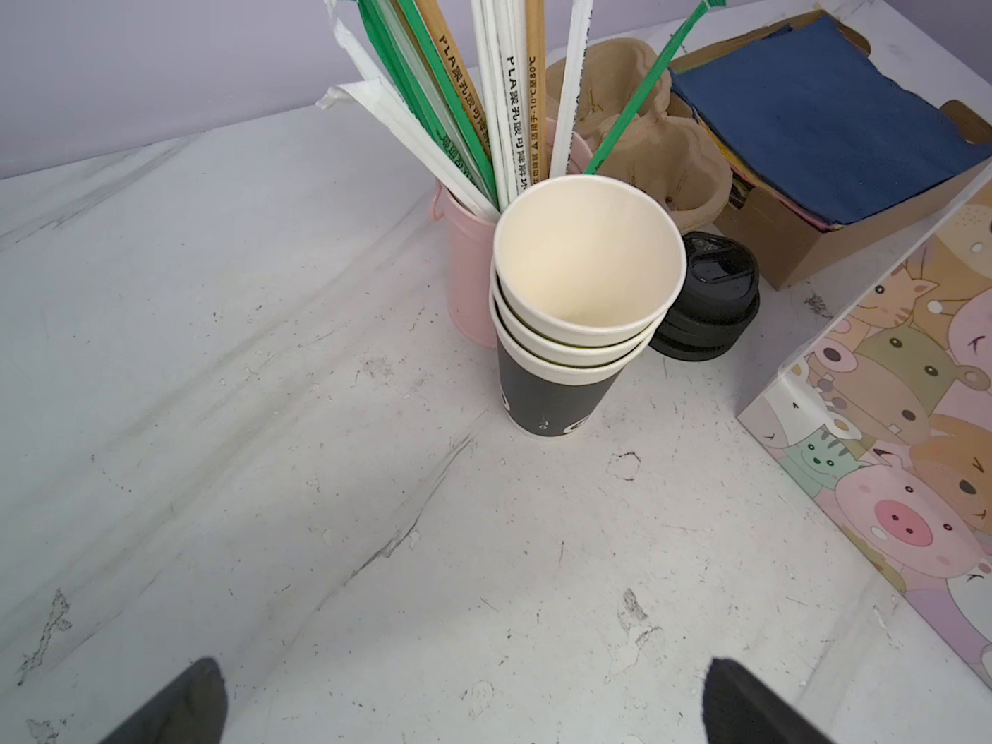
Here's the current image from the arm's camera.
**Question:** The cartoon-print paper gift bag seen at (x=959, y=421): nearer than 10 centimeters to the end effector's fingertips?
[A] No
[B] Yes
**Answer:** A

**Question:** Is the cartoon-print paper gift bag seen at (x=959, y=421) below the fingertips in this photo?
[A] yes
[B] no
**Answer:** B

